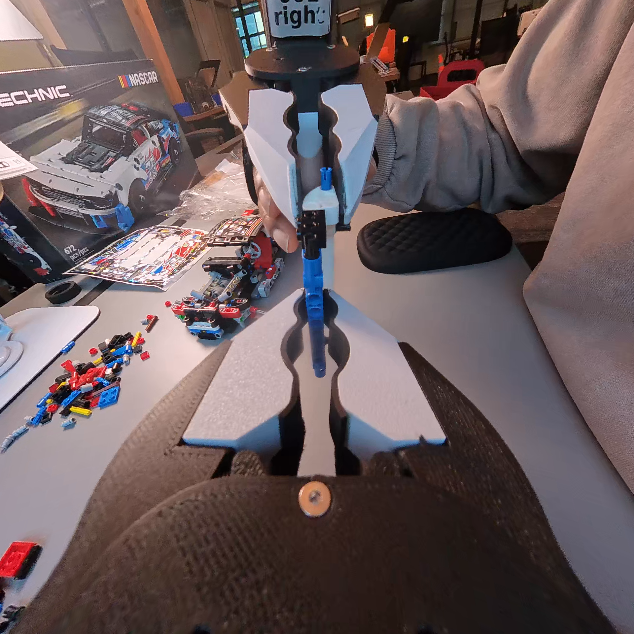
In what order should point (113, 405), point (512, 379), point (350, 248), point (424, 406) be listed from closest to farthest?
point (424, 406), point (512, 379), point (113, 405), point (350, 248)

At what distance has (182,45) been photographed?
168.19 inches

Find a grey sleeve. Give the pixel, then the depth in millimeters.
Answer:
(446, 151), 296 millimeters

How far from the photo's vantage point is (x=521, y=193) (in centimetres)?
32.0

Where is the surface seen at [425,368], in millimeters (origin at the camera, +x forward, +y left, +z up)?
(85, -35, -16)

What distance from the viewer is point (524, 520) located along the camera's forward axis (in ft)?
0.167

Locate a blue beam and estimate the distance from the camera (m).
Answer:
(314, 308), 0.119 m

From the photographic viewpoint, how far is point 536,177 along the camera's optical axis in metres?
0.303

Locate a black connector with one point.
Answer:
(312, 226)

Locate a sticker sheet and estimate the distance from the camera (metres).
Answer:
[144,254], 0.445 metres

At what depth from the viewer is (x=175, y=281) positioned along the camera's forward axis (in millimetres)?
400

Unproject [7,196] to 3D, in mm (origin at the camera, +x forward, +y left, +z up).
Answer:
(381, 443, 173)

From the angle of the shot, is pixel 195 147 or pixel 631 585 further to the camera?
pixel 195 147

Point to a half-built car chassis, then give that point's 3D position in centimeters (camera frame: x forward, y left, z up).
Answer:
(226, 291), at (28.8, 9.8, 2.7)

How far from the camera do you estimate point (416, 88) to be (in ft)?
13.828

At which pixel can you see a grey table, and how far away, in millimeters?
(429,326), 259 millimeters

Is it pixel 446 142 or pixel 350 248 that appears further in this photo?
pixel 350 248

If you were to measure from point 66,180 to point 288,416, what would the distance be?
60.1 cm

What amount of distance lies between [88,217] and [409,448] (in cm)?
62.8

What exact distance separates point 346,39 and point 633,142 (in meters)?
5.840

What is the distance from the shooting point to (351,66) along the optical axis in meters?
0.160

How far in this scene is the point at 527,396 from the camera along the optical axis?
7.72 inches

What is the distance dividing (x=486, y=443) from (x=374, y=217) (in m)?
0.434
